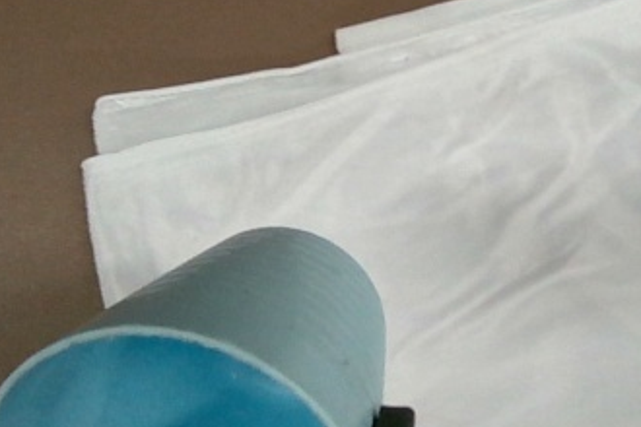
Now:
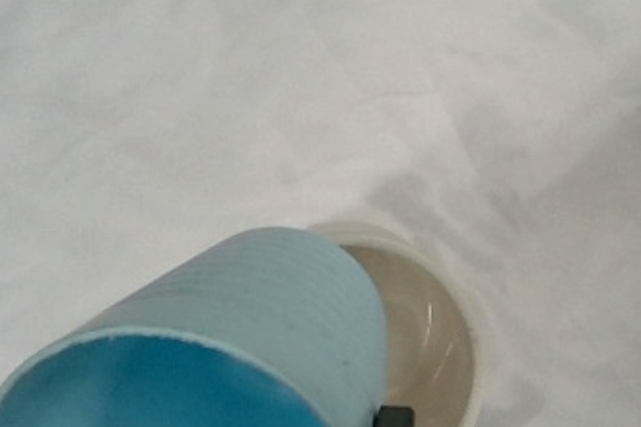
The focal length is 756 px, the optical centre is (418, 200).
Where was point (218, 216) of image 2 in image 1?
out of view
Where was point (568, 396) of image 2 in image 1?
out of view
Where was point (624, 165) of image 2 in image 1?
out of view
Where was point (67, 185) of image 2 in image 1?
out of view
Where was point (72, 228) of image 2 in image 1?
out of view
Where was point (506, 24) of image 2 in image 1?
out of view
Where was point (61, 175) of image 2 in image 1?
out of view
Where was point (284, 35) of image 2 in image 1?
out of view
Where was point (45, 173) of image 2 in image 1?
out of view
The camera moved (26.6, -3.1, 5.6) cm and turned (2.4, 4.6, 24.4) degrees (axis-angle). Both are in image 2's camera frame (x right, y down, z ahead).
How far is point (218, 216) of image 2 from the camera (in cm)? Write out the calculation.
In image 1: out of view, so can't triangulate
Depth by eye ≈ 32.7 cm
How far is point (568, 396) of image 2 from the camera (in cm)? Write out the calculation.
In image 1: out of view, so can't triangulate
Depth by eye ≈ 34.1 cm
